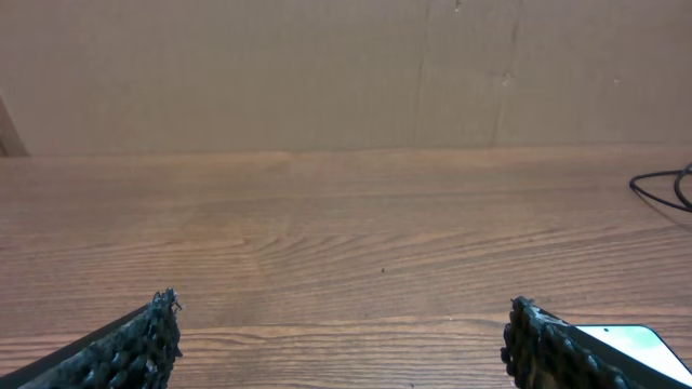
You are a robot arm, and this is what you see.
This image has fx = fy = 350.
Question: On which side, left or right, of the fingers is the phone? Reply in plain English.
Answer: With respect to the fingers, the phone is located on the right.

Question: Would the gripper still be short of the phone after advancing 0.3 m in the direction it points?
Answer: no

